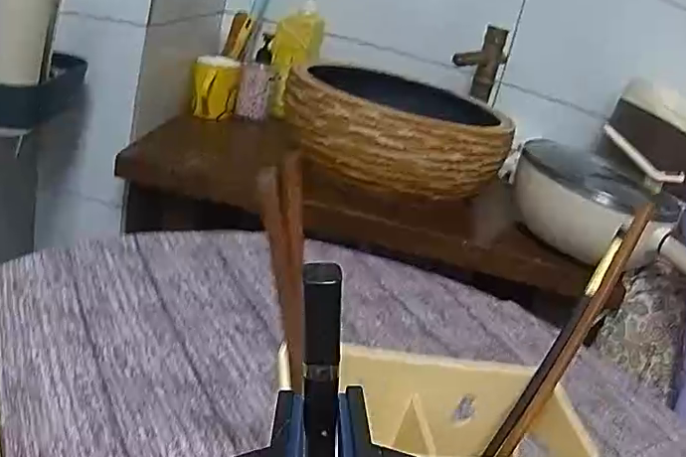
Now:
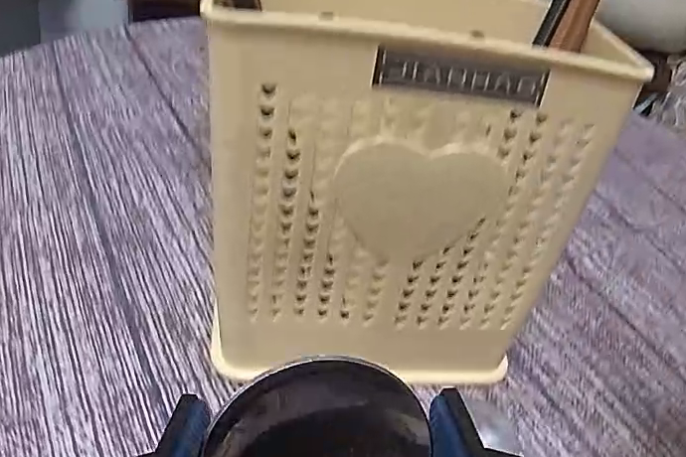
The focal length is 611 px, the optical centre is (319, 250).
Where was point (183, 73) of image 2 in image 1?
[192, 306]
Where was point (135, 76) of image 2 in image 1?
[150, 306]
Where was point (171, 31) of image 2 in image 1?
[177, 250]
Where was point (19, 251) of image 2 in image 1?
out of view
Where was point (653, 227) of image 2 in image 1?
out of view
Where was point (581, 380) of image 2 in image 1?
out of view
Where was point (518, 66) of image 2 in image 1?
out of view
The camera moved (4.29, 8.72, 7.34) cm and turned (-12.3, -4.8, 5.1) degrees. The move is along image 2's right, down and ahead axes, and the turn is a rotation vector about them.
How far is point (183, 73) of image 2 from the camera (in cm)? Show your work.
Match in image 1: (192, 306)
Lens distortion: too large to triangulate
Estimated depth ≈ 47.9 cm
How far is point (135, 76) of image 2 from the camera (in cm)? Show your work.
Match in image 1: (150, 306)
Lens distortion: too large to triangulate
Estimated depth ≈ 46.4 cm
